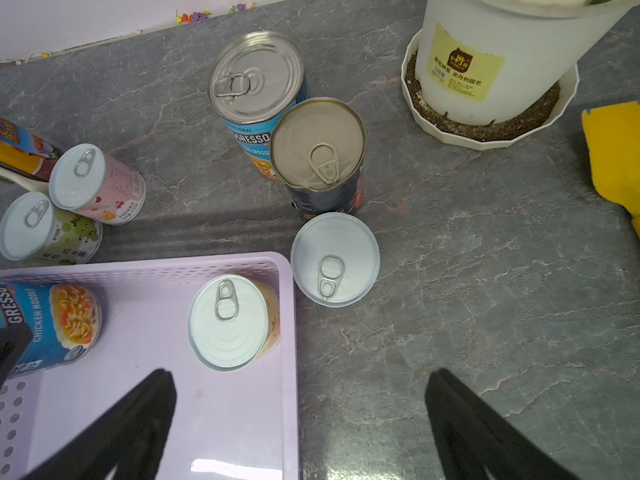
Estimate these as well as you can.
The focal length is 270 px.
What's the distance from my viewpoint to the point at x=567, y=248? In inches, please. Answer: 10.7
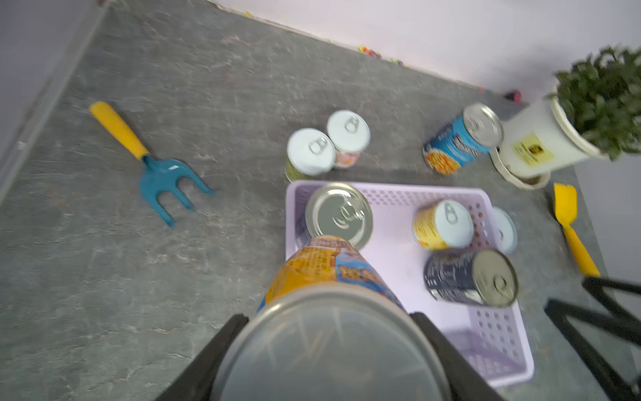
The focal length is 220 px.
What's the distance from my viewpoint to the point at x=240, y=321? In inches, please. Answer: 3.6
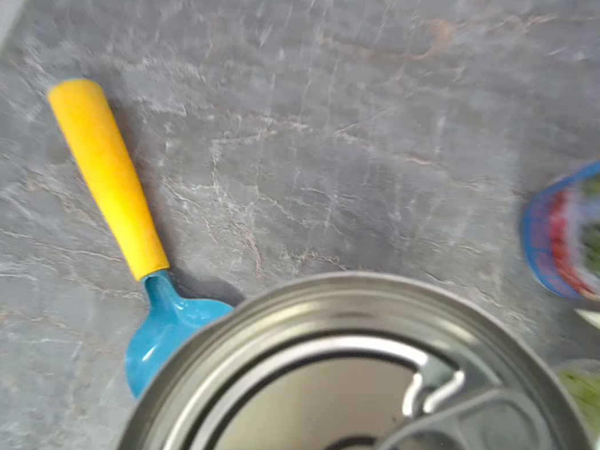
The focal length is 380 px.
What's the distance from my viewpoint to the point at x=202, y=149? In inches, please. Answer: 9.0
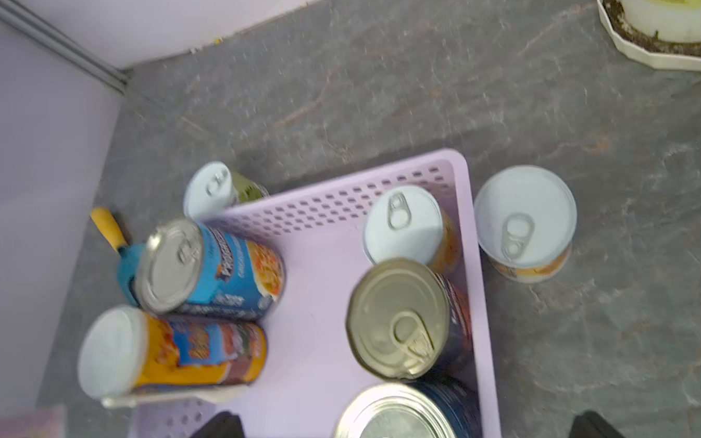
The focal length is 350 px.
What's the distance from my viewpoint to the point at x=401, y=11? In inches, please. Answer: 18.2
